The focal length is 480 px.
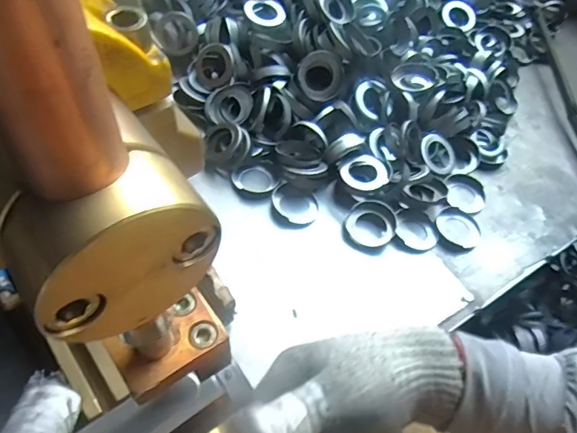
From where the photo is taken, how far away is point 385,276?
0.507 m

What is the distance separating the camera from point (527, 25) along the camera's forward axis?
795 mm

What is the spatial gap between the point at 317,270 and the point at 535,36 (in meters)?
0.565

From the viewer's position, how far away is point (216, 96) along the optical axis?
0.574 m

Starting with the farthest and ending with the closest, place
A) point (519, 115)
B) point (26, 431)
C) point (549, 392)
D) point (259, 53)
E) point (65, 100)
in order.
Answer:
point (519, 115)
point (259, 53)
point (549, 392)
point (26, 431)
point (65, 100)

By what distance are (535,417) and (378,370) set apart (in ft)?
0.366

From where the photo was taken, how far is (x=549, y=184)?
61.1 centimetres

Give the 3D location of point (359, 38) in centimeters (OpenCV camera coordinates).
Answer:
(8.8, -22.0, 59.2)

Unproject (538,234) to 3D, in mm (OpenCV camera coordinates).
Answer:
(295, 21, 566)

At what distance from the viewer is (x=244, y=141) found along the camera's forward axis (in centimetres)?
53.7

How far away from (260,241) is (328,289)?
0.282 feet

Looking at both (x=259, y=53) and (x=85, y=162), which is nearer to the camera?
(x=85, y=162)

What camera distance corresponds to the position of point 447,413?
1.066ft

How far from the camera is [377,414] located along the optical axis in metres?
0.294

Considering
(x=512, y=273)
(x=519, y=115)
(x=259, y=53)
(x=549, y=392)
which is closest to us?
(x=549, y=392)

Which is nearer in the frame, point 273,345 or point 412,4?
point 273,345

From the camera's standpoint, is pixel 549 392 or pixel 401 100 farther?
pixel 401 100

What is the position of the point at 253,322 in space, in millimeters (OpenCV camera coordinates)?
(-32, 97, 438)

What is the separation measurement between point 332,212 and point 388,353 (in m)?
0.256

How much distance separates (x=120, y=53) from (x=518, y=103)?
68.1 cm

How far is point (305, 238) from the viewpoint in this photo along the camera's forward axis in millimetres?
520

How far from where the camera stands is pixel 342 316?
46.5cm
